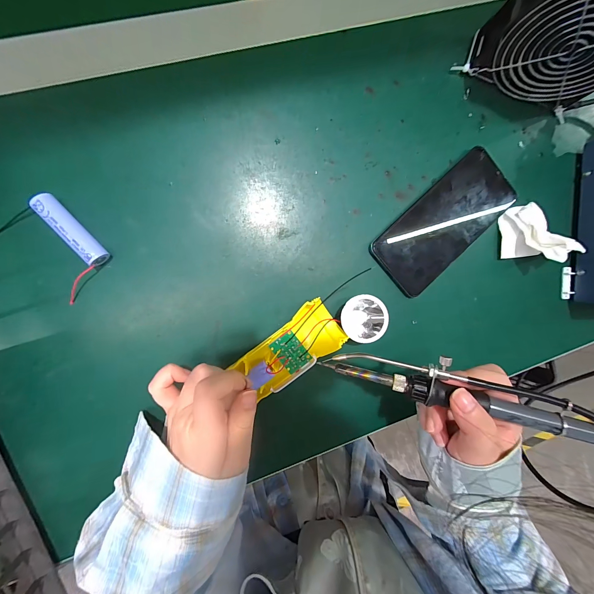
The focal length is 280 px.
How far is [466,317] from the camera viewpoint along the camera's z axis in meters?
0.309

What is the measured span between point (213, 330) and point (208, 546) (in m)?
0.167

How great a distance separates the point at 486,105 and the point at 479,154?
0.194ft

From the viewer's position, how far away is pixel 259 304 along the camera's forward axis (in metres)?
0.273

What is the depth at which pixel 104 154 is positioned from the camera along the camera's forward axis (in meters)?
0.243

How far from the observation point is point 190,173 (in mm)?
257

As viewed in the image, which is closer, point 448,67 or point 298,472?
point 448,67

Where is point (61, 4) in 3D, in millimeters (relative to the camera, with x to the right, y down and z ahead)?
(-315, -391, 369)

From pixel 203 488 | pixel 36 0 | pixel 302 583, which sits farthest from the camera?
pixel 36 0

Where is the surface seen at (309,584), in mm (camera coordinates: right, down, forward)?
(10, 224, 215)

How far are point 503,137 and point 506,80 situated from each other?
0.171ft

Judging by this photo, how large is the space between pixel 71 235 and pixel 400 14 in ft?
1.229

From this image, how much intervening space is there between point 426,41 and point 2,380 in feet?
1.695

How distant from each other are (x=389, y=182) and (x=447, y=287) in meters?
0.127

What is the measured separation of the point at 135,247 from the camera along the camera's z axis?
252 mm

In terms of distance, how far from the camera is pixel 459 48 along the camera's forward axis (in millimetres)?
288

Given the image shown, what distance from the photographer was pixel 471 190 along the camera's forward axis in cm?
28.7

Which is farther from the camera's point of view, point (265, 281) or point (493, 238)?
point (493, 238)

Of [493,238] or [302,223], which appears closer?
[302,223]

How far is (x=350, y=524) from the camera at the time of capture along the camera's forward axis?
0.265 meters

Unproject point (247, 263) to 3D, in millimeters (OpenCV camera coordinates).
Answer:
(-49, -33, 268)

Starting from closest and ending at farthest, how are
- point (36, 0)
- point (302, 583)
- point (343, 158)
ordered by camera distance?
point (302, 583) → point (343, 158) → point (36, 0)

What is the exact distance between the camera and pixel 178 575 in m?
0.205
